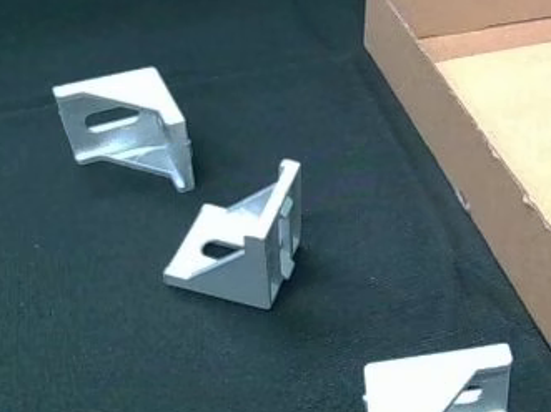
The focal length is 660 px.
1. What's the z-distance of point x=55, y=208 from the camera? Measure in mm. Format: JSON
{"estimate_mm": 261}
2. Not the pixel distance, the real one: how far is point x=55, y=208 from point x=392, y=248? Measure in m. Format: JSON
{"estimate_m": 0.130}
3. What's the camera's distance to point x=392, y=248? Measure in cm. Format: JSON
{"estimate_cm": 24.3}
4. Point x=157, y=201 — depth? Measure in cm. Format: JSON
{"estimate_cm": 26.2}
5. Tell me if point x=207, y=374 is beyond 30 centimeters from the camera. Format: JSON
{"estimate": false}
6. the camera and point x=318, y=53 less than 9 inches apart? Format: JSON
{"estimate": false}
